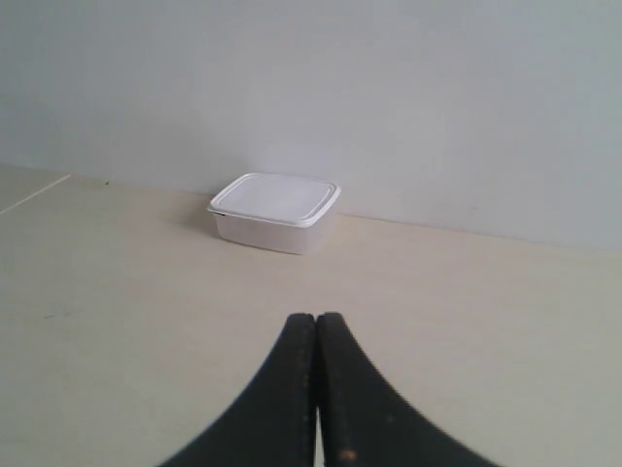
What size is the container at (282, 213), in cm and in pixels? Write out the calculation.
Physical span ≈ 18.6 cm
Opposite edges: (212, 201), (331, 220)
Span in the image = √((331 - 212)² + (220 - 201)²) = 121 px
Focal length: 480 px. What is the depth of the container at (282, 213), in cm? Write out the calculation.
Distance = focal length · physical span / span in the image = 480 · 18.6 / 121 = 73.8 cm
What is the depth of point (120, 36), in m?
0.77
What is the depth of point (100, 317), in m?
0.63
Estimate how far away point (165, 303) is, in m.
0.64
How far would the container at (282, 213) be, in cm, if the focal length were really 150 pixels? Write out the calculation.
Distance = focal length · physical span / span in the image = 150 · 18.6 / 121 = 23.1 cm
